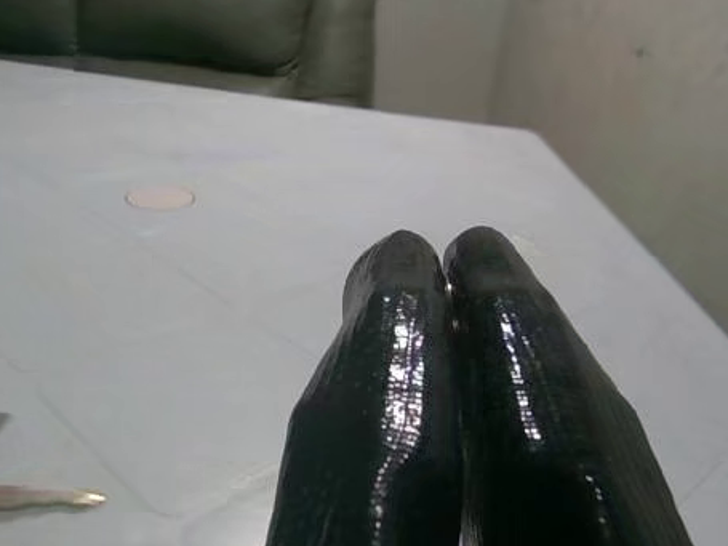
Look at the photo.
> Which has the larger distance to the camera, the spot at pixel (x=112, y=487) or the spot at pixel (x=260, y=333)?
the spot at pixel (x=260, y=333)
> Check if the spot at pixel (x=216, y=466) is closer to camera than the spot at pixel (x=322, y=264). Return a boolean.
true
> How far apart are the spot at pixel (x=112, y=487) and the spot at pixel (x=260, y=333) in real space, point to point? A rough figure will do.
12 cm
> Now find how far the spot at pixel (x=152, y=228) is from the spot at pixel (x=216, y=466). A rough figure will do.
23 cm
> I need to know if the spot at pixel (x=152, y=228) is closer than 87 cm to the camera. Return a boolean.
true
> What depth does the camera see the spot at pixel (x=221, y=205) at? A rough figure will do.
49 cm
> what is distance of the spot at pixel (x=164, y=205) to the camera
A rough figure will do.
48 cm
